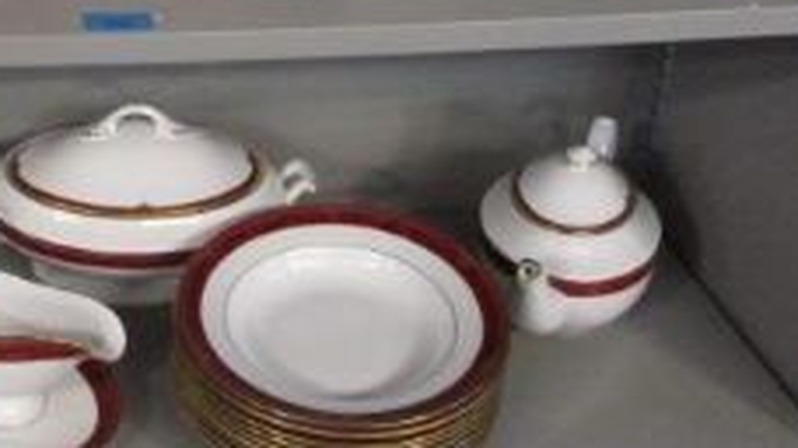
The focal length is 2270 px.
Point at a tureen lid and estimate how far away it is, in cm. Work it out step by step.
Pixel: (134, 166)
Edge pixels: (12, 166), (260, 169)
Size in pixels = sqrt((260 - 12)^2 + (169 - 166)^2) = 248 px
True size ≈ 20.0 cm
Distance from the camera = focal length * true size / size in pixels = 2270 * 20.0 / 248 = 183.1 cm
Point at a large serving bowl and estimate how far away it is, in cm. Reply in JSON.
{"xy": [124, 201], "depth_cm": 180.4}
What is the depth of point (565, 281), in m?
1.837
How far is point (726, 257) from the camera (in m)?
1.903
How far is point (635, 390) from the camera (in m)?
1.823
